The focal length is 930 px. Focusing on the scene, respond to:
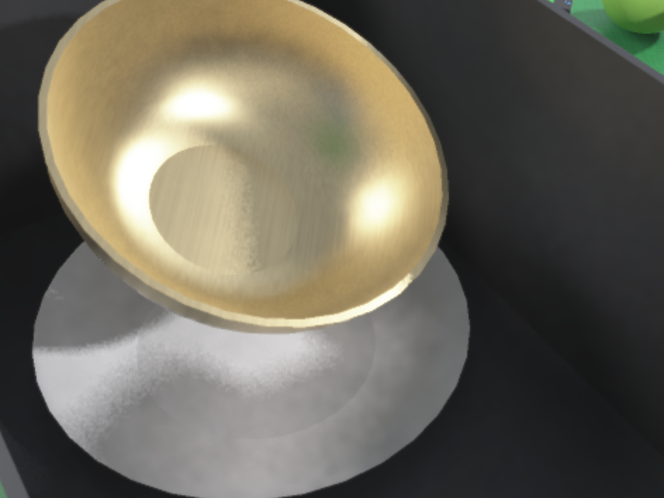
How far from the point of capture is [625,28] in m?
0.683

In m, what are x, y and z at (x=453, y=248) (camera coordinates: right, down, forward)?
(0.068, 0.000, 0.516)

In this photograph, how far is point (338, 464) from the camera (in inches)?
15.41

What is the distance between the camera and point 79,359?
17.29 inches

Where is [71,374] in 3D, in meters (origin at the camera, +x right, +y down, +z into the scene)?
(-0.119, 0.058, 0.429)

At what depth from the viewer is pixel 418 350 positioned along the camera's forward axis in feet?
1.464

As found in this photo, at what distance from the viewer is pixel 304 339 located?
46.4 centimetres

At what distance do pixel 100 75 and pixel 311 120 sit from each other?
99 millimetres

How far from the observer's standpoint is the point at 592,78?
0.370m

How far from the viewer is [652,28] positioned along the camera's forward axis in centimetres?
67.0

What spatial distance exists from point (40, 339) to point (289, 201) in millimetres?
132

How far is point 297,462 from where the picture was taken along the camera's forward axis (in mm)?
400

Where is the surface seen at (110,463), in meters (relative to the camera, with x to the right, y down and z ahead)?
(-0.091, 0.089, 0.387)

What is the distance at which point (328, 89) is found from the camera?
43.4 cm
